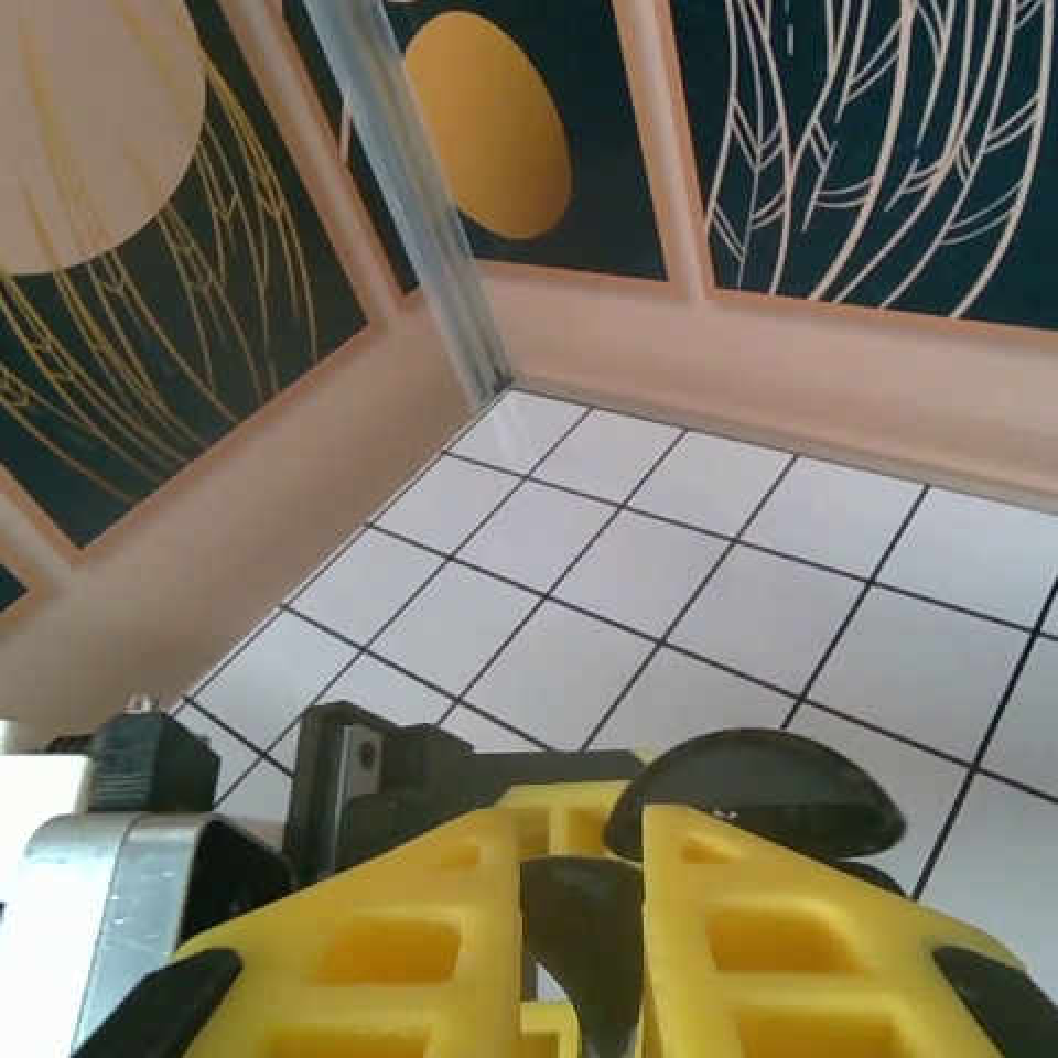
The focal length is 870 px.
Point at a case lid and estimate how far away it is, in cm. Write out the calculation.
Position in the image: (752, 796)
Edge pixels: (622, 794), (887, 794)
Span in pixels = 887 − 622 = 265 px
True span ≈ 4.1 cm
Depth = focal length × true span / span in pixels = 870 × 4.1 / 265 = 13.5 cm
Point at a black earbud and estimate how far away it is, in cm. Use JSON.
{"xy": [600, 926], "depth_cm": 9.4}
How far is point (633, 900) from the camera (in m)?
0.094
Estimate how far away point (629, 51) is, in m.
0.565
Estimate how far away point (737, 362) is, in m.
0.693
